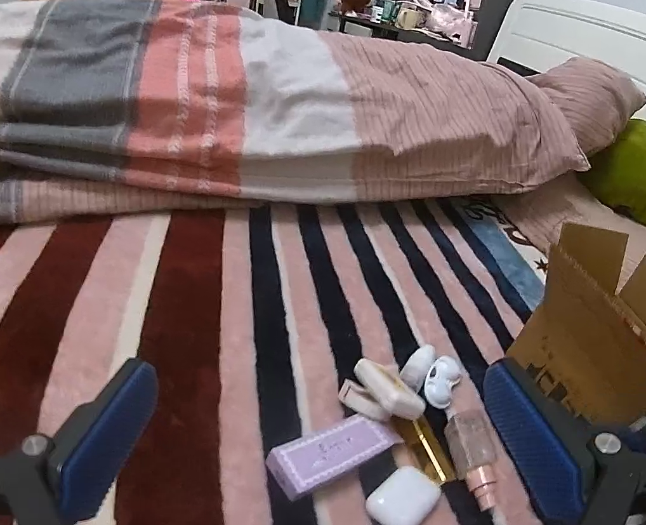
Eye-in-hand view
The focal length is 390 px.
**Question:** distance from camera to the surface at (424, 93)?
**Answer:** 593 mm

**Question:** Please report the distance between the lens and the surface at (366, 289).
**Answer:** 460 mm

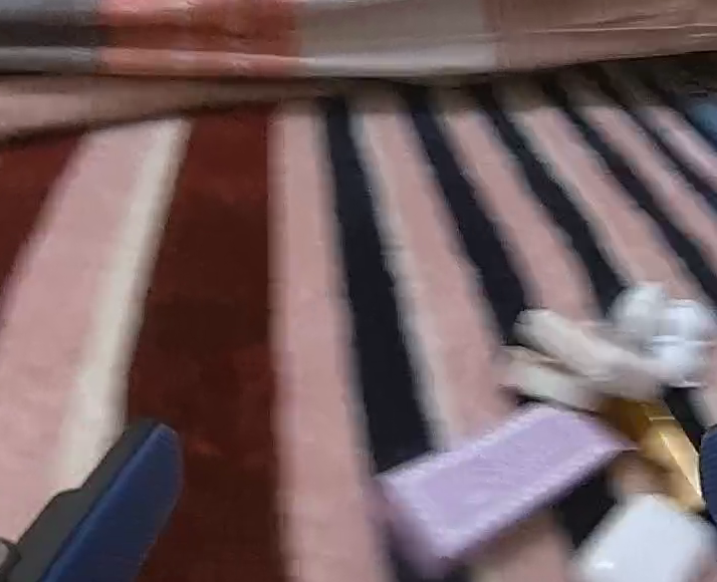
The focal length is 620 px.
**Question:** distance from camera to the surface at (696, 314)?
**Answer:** 299 mm

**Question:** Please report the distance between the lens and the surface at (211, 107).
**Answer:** 480 mm

